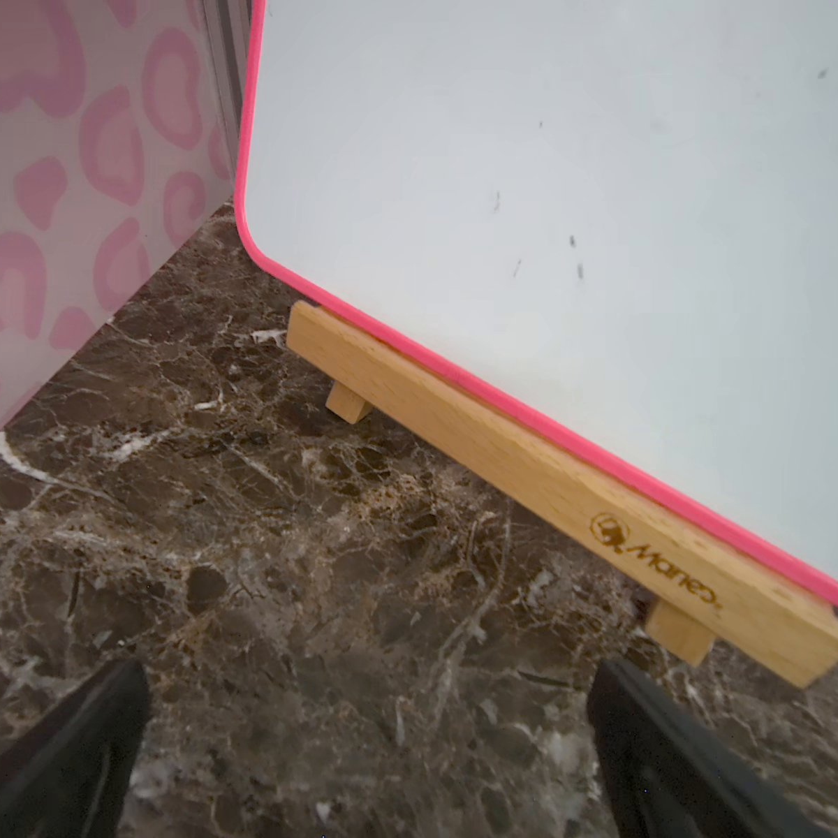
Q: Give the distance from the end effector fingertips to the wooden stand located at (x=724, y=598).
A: 10.0 centimetres.
